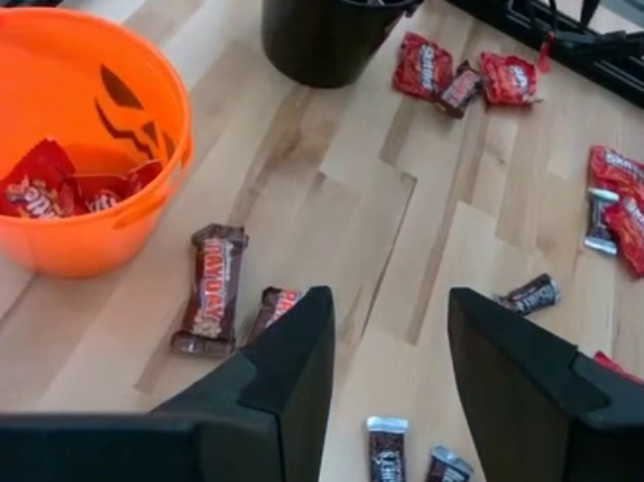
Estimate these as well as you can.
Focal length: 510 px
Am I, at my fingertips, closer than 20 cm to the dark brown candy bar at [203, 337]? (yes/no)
No
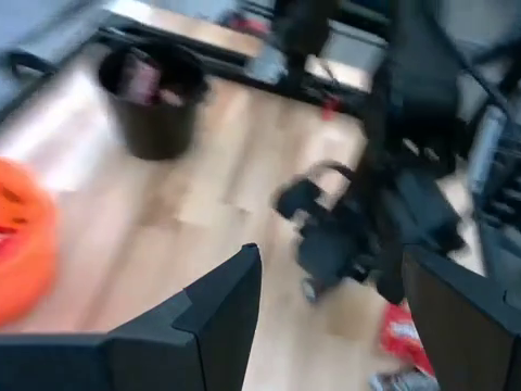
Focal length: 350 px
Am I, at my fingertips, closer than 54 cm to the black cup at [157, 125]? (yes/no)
Yes
